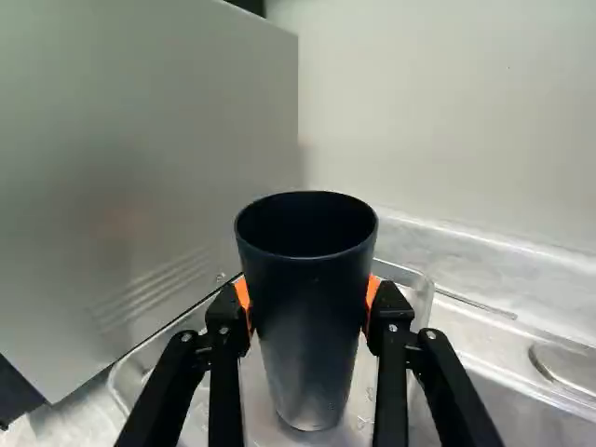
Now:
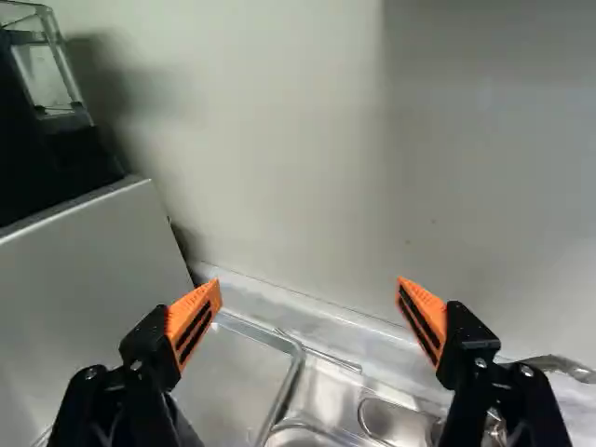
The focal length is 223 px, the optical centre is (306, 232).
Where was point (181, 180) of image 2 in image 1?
[308, 72]
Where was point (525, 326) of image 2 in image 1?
out of view
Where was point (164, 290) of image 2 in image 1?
[279, 181]
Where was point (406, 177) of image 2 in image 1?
out of view
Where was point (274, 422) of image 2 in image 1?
hidden
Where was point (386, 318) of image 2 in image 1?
[563, 243]
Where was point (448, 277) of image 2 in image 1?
out of view
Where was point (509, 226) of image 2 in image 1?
out of view
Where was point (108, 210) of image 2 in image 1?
[267, 38]
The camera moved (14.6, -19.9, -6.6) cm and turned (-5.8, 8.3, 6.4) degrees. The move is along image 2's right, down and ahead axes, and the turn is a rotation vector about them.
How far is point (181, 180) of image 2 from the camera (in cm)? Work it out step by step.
In image 1: (308, 72)
Lens distortion: small
Without the rotation = (308, 72) rotated by (5.8, -8.3, -6.4) degrees = (253, 35)
Disparity in y = 35 - 180 = -145 px
Pixels from centre = 35 - 232 = -197 px
Depth = (focal length × move down - pixels from centre × move ahead) / disparity = (223 × (-19.9) - (-197) × (-6.6)) / (-145) = (-4437.7 - 1300.2) / (-145) = -5737.9 / (-145) = 39.6 cm
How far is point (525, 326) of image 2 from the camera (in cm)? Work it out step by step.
In image 1: out of view, so can't triangulate
Estimated depth ≈ 29.2 cm
